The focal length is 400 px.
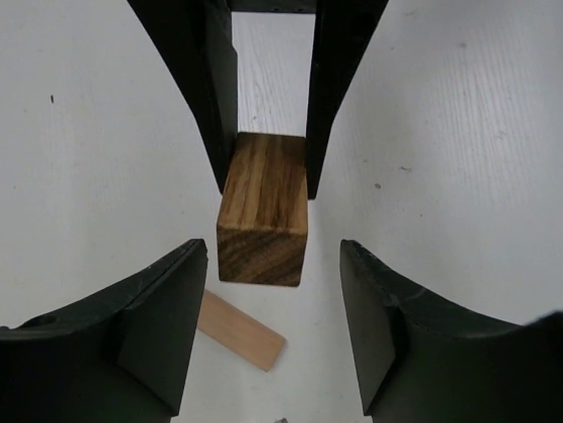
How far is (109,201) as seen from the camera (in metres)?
0.370

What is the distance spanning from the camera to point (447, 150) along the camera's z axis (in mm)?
338

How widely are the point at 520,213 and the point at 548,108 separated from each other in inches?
3.66

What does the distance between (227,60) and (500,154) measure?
0.276 meters

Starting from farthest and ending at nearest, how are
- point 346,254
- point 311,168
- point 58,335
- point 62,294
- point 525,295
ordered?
point 62,294 → point 525,295 → point 311,168 → point 346,254 → point 58,335

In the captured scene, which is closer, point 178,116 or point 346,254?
point 346,254

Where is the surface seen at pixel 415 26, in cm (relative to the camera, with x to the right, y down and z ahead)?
(11.9, -16.4, 34.4)

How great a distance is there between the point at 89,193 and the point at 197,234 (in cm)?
11.3

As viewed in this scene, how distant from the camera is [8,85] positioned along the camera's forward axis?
38.6 centimetres

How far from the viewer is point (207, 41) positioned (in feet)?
0.403

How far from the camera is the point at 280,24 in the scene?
0.358 meters

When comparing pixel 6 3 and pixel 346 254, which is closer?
pixel 346 254

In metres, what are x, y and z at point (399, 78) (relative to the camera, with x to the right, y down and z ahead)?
(0.104, -0.118, 0.344)

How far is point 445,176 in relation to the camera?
1.107ft

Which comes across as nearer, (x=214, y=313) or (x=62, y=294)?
(x=214, y=313)

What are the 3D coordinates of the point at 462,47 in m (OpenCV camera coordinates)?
(0.159, -0.143, 0.339)

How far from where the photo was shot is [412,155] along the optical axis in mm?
341

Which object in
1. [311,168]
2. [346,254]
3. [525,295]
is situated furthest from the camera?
[525,295]

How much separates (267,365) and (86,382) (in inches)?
11.45

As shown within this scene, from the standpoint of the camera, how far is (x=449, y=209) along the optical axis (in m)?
0.336

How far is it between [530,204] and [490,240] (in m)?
0.044

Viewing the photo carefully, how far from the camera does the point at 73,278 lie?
37.2 cm

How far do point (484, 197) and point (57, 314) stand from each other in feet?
1.101
